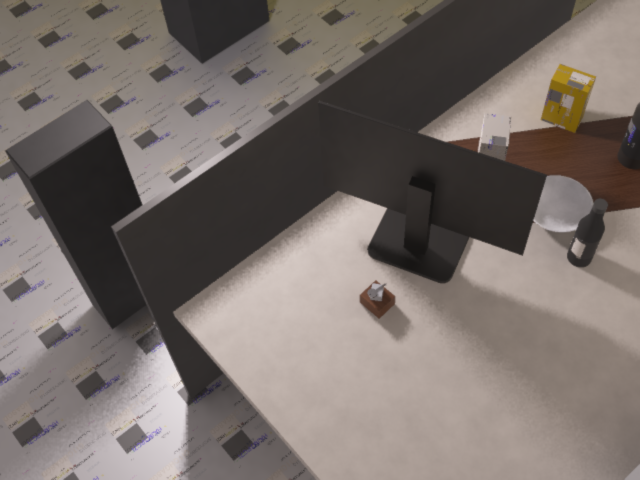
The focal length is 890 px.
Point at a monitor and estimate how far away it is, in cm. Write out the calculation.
Pixel: (426, 192)
Endpoints: (323, 173), (527, 239)
Size in the image = sqrt((527 - 323)^2 + (239 - 173)^2) = 214 px
Actual size: about 49.8 cm
Distance from the camera = focal length * actual size / size in the image = 890 * 49.8 / 214 = 207.1 cm
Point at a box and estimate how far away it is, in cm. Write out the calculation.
Pixel: (567, 97)
Endpoints: (548, 91), (586, 104)
Size in the image = sqrt((586 - 548)^2 + (104 - 91)^2) = 40 px
Actual size: about 10.0 cm
Distance from the camera = focal length * actual size / size in the image = 890 * 10.0 / 40 = 222.5 cm
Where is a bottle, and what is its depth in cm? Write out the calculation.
Pixel: (588, 235)
Endpoints: (577, 228), (601, 237)
Size in the image = sqrt((601 - 577)^2 + (237 - 228)^2) = 26 px
Actual size: about 5.9 cm
Distance from the camera = focal length * actual size / size in the image = 890 * 5.9 / 26 = 202.0 cm
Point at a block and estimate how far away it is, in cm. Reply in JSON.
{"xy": [378, 305], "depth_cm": 207.5}
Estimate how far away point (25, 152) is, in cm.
233.3
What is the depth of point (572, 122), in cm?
233.4
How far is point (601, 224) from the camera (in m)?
2.02
